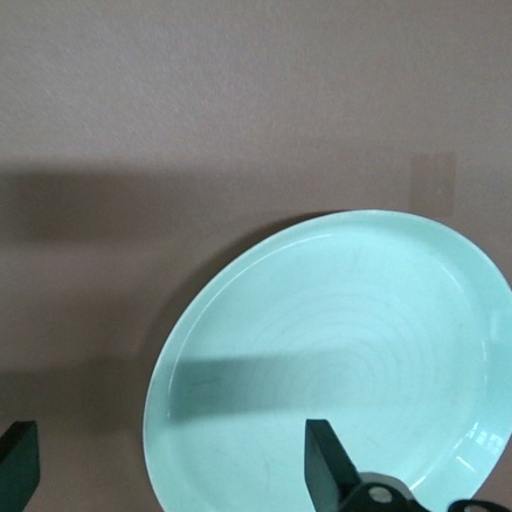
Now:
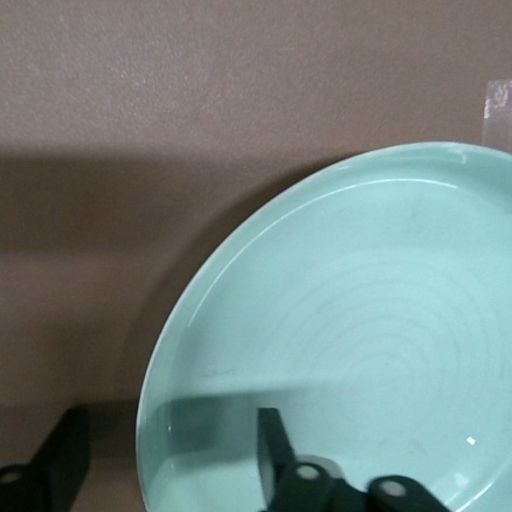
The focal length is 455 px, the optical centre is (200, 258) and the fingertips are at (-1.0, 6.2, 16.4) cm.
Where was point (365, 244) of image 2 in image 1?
[318, 282]
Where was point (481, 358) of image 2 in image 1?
[417, 368]
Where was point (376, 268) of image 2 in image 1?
[328, 299]
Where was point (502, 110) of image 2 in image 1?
[422, 176]
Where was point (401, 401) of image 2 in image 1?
[354, 402]
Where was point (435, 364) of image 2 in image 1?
[380, 373]
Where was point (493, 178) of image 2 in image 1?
[415, 229]
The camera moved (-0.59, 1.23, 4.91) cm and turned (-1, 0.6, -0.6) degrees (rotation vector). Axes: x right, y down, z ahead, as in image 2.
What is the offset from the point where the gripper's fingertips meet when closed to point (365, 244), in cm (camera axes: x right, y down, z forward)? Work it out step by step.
In image 1: (318, 282)
Lens distortion: small
Corrected for the turn = (318, 282) rotated by (1, -0.6, 0.6) degrees = (313, 275)
Parallax in x = 313 - 365 = -52 px
Pixels from centre = 313 - 200 = 113 px
Depth = (focal length · move right - pixels from centre · move ahead) / parallax = (455 · (-0.59) - 113 · 4.91) / (-52) = (-268.45 - 554.83) / (-52) = -823.28 / (-52) = 15.8 cm
Right of the camera = (x - centre x) · depth / focal length = (365 - 200) · 15.8 / 455 = 5.7 cm
Down from the camera = (y - centre y) · depth / focal length = (244 - 258) · 15.8 / 455 = -0.5 cm
From the fingertips = (right, down, depth) - fingertips = (5.7, -0.5, 15.8) - (-1.0, 6.2, 16.4) = (6.7, -6.7, -0.6) cm
If I closed now, would that point be between the fingertips? no
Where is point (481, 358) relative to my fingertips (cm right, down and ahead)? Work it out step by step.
In image 1: (417, 368)
Lens distortion: small
Corrected for the turn = (417, 368) rotated by (1, -0.6, 0.6) degrees = (409, 361)
Parallax in x = 409 - 481 = -72 px
Pixels from centre = 409 - 200 = 209 px
Depth = (focal length · move right - pixels from centre · move ahead) / parallax = (455 · (-0.59) - 209 · 4.91) / (-72) = (-268.45 - 1026.19) / (-72) = -1294.64 / (-72) = 18.0 cm
Right of the camera = (x - centre x) · depth / focal length = (481 - 200) · 18.0 / 455 = 11.1 cm
Down from the camera = (y - centre y) · depth / focal length = (358 - 258) · 18.0 / 455 = 4.0 cm
From the fingertips = (right, down, depth) - fingertips = (11.1, 4.0, 18.0) - (-1.0, 6.2, 16.4) = (12.1, -2.2, 1.6) cm
If I closed now, would that point be between the fingertips? no
